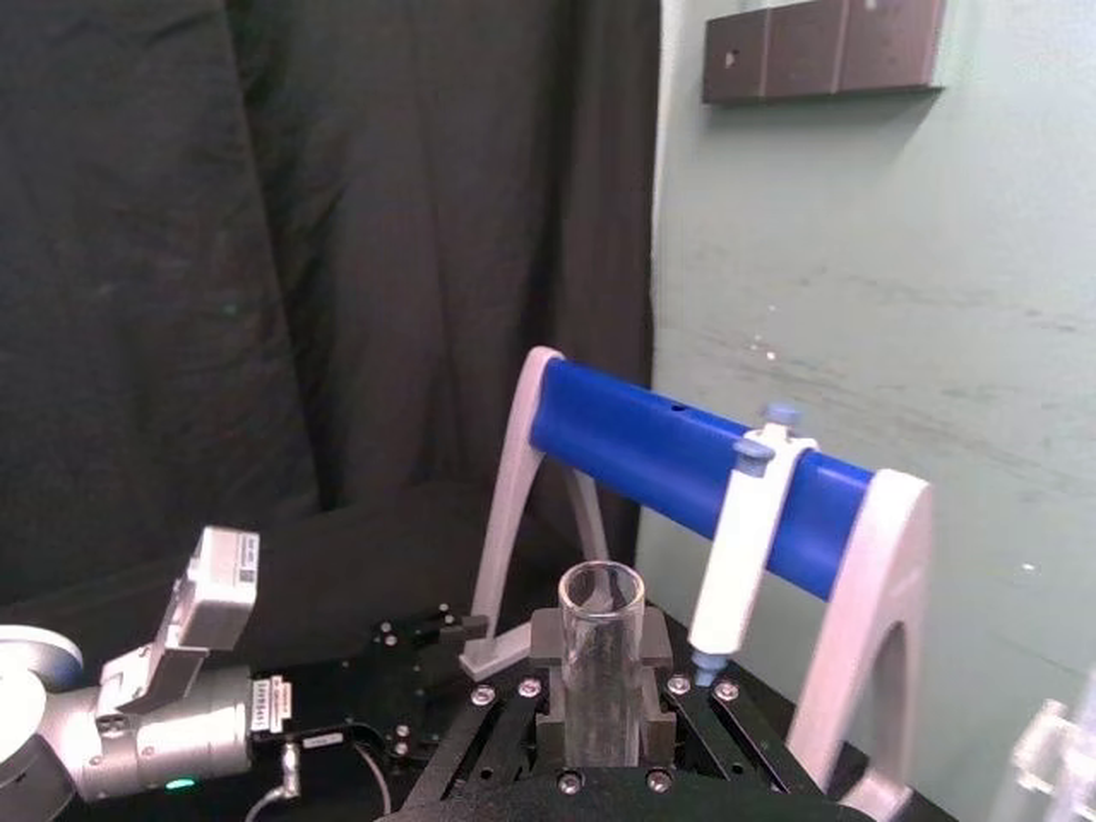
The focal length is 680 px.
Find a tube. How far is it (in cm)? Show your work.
Position in the image: (600, 591)
Edge pixels: (562, 664), (639, 664)
Span in pixels = 639 − 562 = 77 px
Real span ≈ 1.5 cm
Depth = focal length × real span ÷ span in pixels = 680 × 1.5 ÷ 77 = 13.2 cm
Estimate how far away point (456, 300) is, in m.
0.844
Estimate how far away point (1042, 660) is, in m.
0.672
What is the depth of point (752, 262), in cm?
83.0
